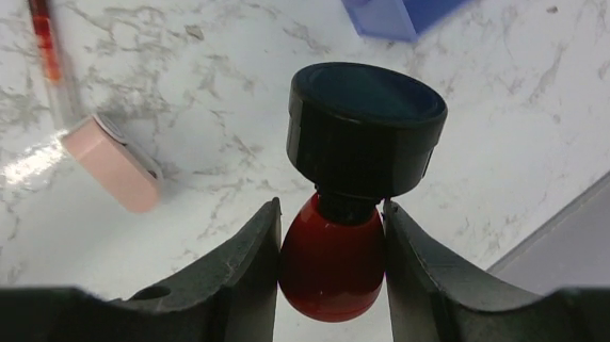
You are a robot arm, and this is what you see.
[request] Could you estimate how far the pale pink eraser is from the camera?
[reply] 24 cm
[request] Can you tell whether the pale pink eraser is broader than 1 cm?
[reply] Yes
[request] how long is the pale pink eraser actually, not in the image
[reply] 6 cm
